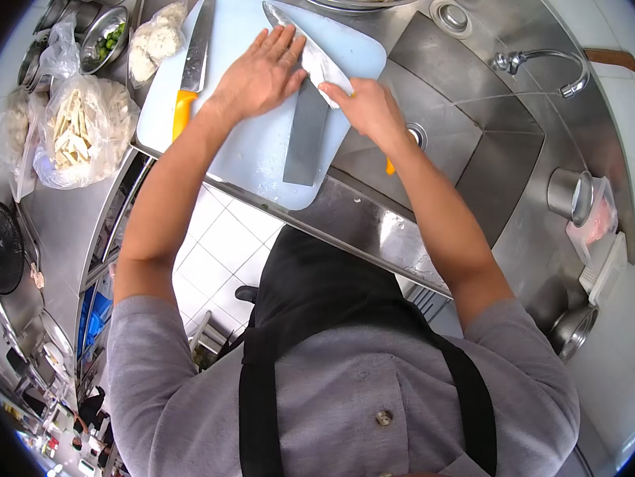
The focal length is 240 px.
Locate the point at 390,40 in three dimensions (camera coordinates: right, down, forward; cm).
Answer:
(12.9, -36.5, 32.5)

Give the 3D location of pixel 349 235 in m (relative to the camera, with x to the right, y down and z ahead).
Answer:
(0.063, -0.006, 0.480)

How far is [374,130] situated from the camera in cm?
29.3

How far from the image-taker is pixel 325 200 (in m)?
0.449

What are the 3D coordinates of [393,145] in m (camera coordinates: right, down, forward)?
(0.097, -0.120, 0.288)

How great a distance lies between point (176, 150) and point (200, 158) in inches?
1.30

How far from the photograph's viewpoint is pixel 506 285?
9.41 inches

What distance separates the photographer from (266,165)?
395 millimetres

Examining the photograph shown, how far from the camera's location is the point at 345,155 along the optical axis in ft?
2.323

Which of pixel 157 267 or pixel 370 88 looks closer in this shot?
pixel 157 267

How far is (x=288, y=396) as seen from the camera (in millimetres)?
155

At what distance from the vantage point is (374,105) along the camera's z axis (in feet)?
0.937

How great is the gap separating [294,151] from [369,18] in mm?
297

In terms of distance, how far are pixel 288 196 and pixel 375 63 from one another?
0.282m

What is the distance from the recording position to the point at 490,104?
0.544 metres

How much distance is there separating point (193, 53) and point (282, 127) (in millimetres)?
230

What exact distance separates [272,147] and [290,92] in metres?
0.106

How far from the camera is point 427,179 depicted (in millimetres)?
282

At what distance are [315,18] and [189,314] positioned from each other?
6.278ft
